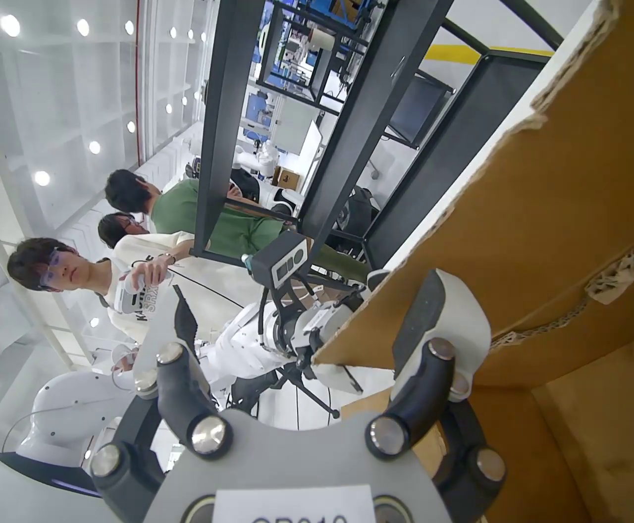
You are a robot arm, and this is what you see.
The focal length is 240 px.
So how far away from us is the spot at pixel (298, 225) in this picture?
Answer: Approximately 35.4 inches
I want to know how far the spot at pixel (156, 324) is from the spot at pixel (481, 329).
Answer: Approximately 4.7 inches
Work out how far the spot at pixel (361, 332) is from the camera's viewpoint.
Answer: Approximately 6.1 inches
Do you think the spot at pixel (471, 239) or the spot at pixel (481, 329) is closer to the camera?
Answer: The spot at pixel (481, 329)
